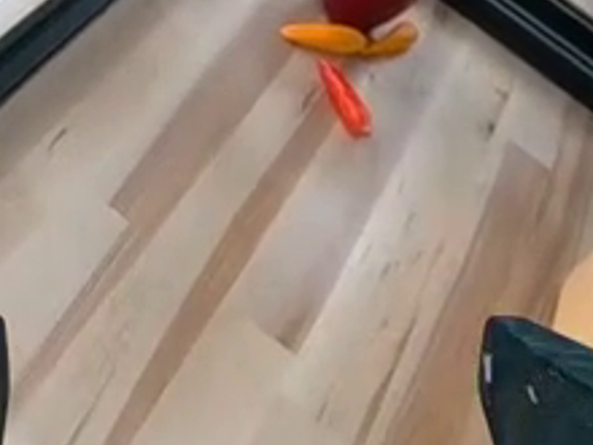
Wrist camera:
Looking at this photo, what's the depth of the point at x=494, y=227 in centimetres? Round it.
53 centimeters.
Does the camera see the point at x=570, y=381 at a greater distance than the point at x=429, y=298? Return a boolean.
False
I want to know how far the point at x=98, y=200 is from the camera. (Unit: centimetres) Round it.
40 centimeters.
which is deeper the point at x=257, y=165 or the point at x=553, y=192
The point at x=553, y=192.
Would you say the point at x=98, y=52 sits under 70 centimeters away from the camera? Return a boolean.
True
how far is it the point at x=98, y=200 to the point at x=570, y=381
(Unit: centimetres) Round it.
34 centimeters.
